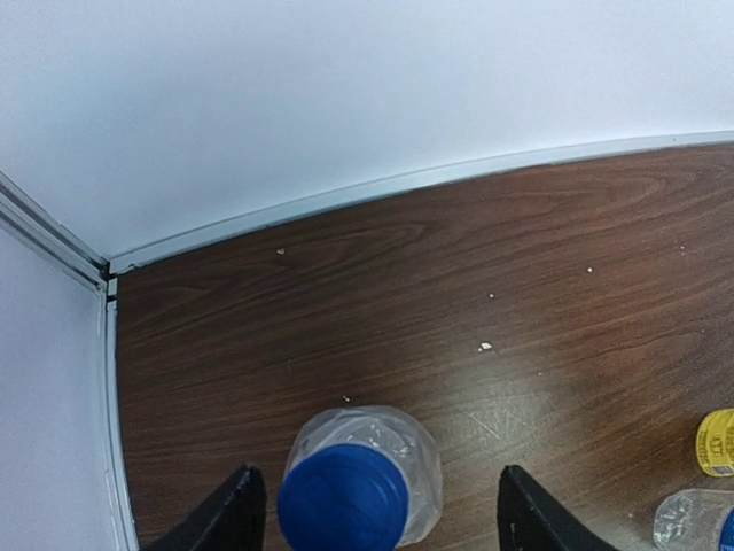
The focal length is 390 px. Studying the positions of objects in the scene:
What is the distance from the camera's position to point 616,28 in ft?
0.878

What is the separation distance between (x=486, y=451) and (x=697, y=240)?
0.359 meters

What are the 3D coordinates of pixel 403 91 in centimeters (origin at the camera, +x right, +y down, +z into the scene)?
(2.3, -17.2, 30.9)

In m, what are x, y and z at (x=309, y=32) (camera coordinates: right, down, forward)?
(-0.050, -0.186, 0.238)

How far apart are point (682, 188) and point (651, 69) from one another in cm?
16.1

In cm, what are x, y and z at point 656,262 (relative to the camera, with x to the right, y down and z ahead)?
(30.4, -2.7, 34.6)

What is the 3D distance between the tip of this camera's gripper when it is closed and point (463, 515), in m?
0.228

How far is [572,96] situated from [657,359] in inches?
11.27

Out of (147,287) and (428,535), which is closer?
(428,535)

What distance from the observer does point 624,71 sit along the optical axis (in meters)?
0.320

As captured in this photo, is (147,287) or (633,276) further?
(147,287)

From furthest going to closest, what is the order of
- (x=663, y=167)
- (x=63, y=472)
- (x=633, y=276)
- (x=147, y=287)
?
(x=663, y=167) > (x=147, y=287) > (x=633, y=276) > (x=63, y=472)

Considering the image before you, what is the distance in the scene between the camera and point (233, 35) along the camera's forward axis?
8.75 inches

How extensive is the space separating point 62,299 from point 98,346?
68 mm

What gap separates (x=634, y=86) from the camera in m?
0.341

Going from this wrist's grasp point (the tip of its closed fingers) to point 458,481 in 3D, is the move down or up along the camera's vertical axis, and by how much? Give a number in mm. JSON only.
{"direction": "down", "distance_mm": 103}

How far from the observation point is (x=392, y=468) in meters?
0.084

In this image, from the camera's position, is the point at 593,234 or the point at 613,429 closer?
the point at 613,429

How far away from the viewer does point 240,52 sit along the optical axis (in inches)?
9.32

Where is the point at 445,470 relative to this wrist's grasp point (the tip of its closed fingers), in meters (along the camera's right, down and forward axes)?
(0.054, 0.094, 0.191)

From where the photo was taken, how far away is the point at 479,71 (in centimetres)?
30.3

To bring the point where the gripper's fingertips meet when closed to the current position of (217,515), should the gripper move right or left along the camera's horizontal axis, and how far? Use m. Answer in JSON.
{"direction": "left", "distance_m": 0.034}

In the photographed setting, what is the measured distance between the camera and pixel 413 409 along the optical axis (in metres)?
0.306

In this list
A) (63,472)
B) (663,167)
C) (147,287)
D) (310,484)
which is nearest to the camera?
(310,484)

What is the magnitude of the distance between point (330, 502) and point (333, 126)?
319mm

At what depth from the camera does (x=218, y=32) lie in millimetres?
217

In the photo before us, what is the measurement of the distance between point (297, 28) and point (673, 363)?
445mm
